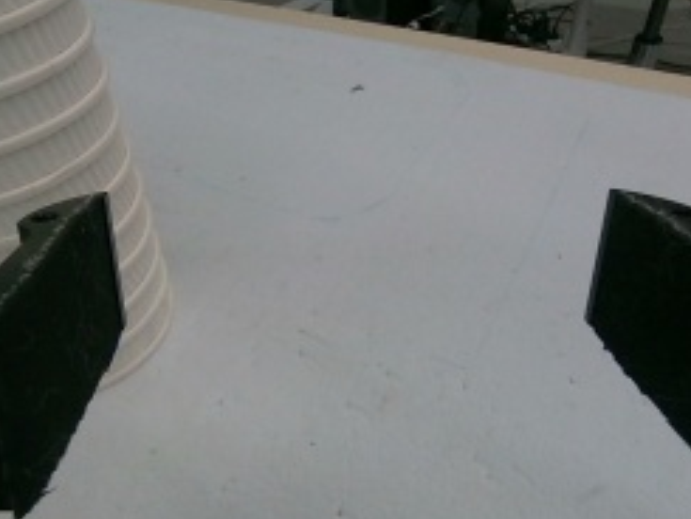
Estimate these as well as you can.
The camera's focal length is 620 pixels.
Question: Which of the spot at column 489, row 379 and the spot at column 540, row 486 is the camera farther from?
Answer: the spot at column 489, row 379

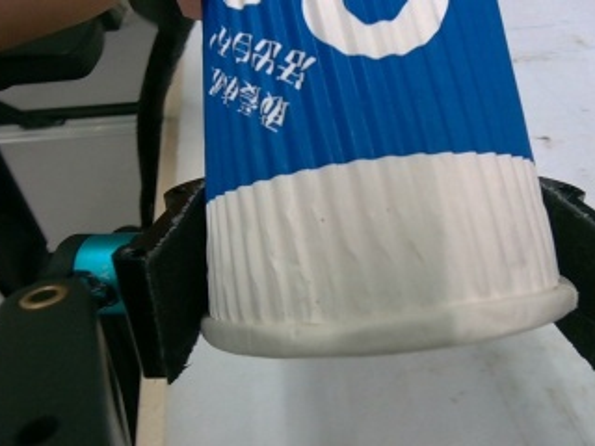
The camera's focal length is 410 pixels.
Question: Which of the spot at column 586, row 173 and the spot at column 279, row 209 is the camera farther from?
Answer: the spot at column 586, row 173

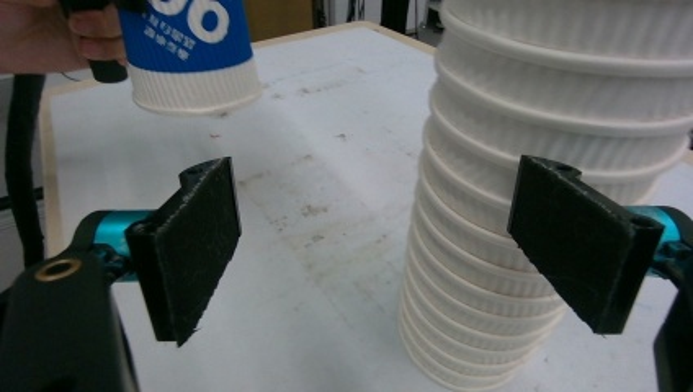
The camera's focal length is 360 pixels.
Question: Which of the spot at column 366, row 201 and the spot at column 139, row 141 is the camera farther from?
Answer: the spot at column 139, row 141

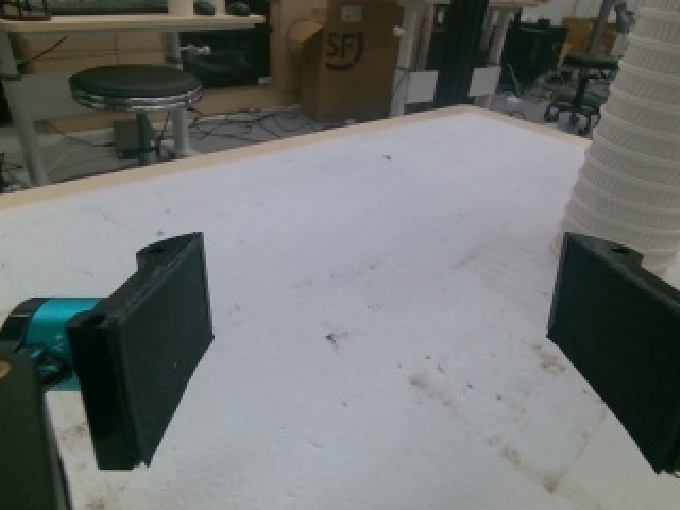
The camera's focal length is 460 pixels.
Question: Which of the spot at column 294, row 207 and the spot at column 336, row 96 is the camera farther from?
Answer: the spot at column 336, row 96

